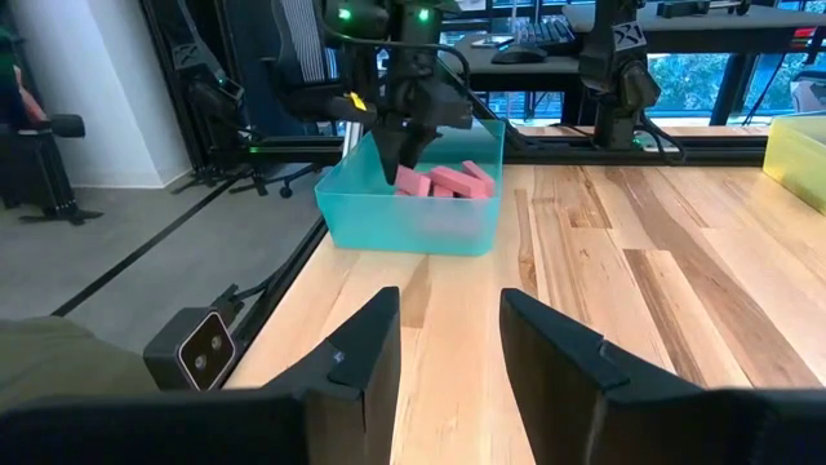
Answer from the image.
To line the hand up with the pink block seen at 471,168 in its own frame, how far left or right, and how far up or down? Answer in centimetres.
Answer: 5.1 centimetres to the right, 5.3 centimetres down
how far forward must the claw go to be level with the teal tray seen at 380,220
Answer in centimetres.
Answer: 29.7 centimetres
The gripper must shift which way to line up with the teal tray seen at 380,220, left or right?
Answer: left
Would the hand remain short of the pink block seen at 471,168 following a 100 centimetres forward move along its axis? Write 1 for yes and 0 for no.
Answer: 0
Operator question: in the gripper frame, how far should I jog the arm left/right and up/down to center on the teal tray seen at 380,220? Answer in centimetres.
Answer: 5.2 centimetres to the left, 7.9 centimetres down
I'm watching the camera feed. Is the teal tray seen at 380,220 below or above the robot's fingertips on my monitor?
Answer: above
